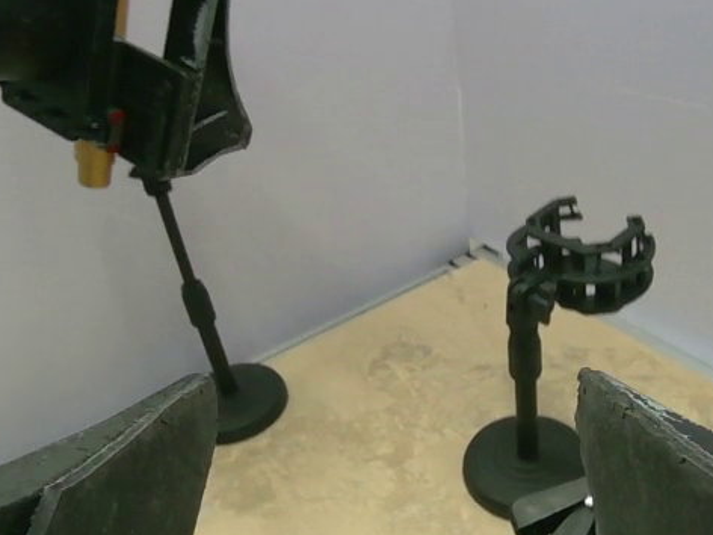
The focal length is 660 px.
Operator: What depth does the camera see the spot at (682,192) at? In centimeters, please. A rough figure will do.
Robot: That's 59 cm.
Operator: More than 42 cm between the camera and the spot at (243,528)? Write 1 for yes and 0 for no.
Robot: 1
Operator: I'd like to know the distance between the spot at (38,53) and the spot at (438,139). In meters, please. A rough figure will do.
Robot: ~0.60 m
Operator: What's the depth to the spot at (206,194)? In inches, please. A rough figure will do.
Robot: It's roughly 28 in from the lens.
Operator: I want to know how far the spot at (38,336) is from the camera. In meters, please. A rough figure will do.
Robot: 0.67 m from the camera.
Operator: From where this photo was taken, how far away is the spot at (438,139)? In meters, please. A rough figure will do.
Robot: That's 0.83 m.
